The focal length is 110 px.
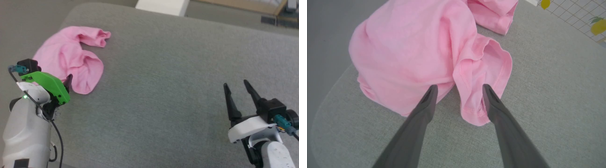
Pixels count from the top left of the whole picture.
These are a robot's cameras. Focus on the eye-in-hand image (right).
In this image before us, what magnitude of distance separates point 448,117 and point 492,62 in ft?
0.383

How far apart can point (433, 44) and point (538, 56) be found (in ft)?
0.634

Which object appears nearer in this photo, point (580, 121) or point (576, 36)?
point (580, 121)

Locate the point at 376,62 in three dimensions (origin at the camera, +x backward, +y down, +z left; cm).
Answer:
(-12.9, -1.9, 9.1)

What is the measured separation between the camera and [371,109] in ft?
0.528

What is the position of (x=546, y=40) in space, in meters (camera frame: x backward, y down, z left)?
(-0.230, -0.080, -0.188)

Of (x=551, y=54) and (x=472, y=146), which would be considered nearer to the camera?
(x=472, y=146)

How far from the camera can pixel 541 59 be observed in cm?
20.8

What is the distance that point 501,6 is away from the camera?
7.10 inches

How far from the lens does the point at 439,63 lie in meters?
0.146

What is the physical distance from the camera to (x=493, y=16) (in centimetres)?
21.2

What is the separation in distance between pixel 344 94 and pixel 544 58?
0.344 m

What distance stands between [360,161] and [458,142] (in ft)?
0.425

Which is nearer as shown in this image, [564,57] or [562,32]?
[564,57]

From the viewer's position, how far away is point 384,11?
0.142 m

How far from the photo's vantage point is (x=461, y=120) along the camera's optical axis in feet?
0.530

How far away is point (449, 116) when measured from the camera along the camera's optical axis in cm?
16.2
